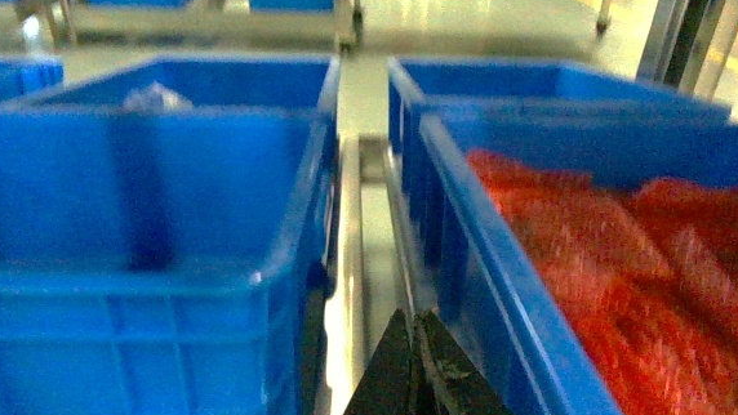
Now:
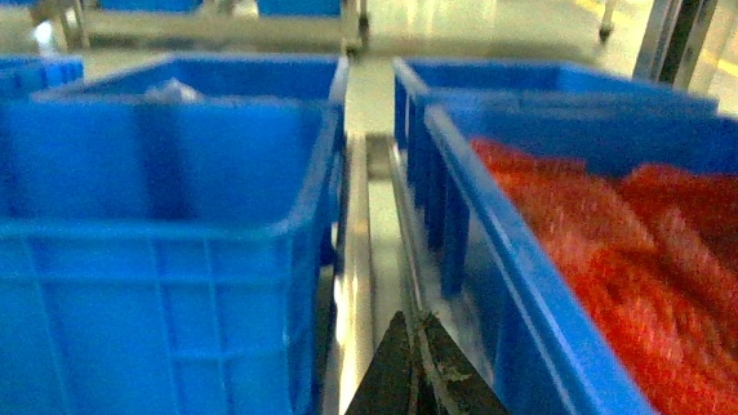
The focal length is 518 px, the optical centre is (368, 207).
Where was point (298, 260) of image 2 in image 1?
[277, 312]
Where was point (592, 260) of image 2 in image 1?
[604, 293]
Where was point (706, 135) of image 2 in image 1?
[719, 145]
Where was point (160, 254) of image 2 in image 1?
[116, 311]
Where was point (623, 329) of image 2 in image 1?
[646, 388]
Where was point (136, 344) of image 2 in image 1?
[93, 409]
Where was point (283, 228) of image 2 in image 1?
[257, 280]
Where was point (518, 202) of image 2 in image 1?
[520, 224]
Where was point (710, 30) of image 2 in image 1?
[718, 26]
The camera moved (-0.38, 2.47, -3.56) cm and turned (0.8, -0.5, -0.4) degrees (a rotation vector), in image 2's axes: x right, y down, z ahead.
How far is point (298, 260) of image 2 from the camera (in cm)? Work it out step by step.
In image 1: (277, 312)
Lens distortion: small
With the camera's turn undone = (277, 312) rotated by (-0.8, 0.5, 0.4) degrees = (281, 319)
Shift in y = 319 - 260 = 59 px
Pixels from centre = 319 - 207 = 112 px
Depth = (focal length · move down - pixels from centre · move ahead) / shift = (518 · 2.47 - 112 · (-3.56)) / 59 = (1279.46 - (-398.72)) / 59 = 1678.18 / 59 = 28.4 cm
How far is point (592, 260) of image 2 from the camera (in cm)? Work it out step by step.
In image 1: (604, 293)
Lens distortion: small
With the camera's turn undone = (604, 293) rotated by (-0.8, 0.5, 0.4) degrees = (609, 302)
Shift in y = 302 - 260 = 42 px
Pixels from centre = 302 - 207 = 95 px
Depth = (focal length · move down - pixels from centre · move ahead) / shift = (518 · 2.47 - 95 · (-3.56)) / 42 = (1279.46 - (-338.2)) / 42 = 1617.66 / 42 = 38.5 cm
